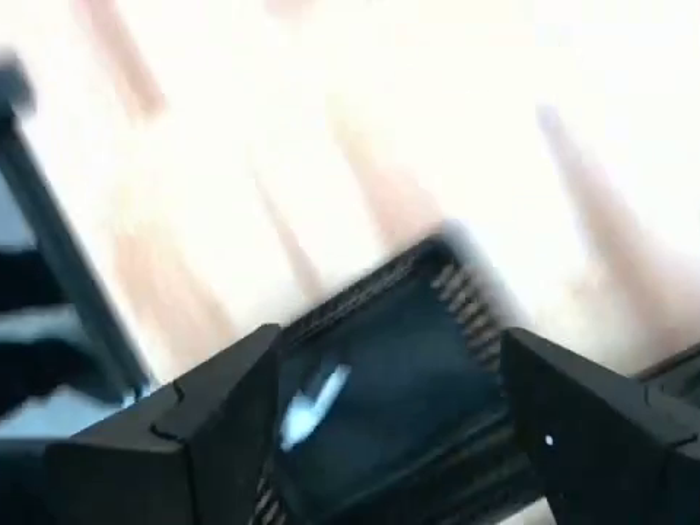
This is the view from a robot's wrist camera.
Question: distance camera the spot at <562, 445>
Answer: 3.2 inches

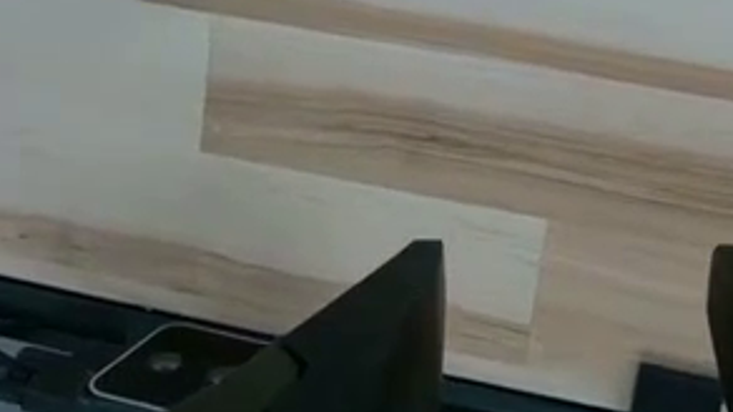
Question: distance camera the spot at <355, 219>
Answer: 10.1 inches

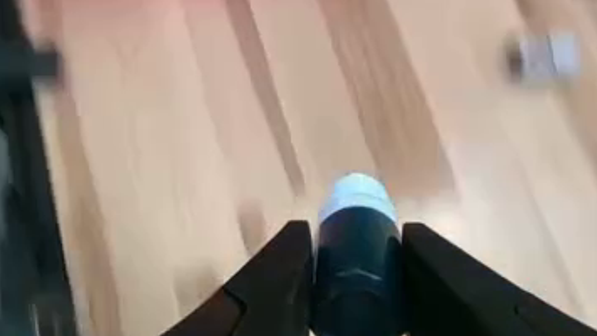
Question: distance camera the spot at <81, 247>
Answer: 12.2 inches

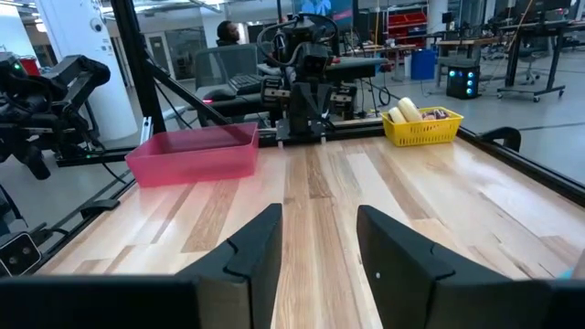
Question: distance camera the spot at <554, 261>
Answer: 12.3 inches

